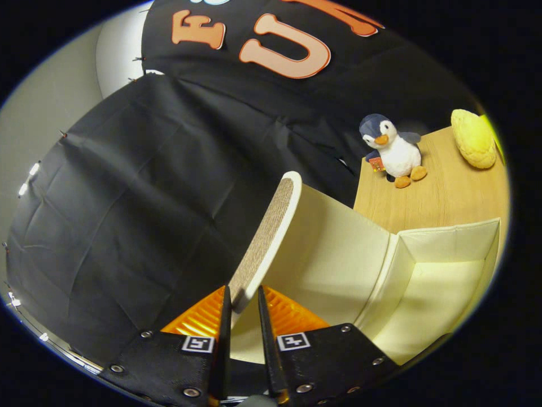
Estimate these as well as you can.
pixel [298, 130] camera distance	82.4 cm
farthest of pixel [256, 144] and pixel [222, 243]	pixel [256, 144]
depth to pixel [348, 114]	63.2 cm
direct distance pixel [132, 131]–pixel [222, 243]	72.3 cm
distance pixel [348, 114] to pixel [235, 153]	52.8 cm
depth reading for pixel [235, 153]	77.5 cm
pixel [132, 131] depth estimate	61.4 cm
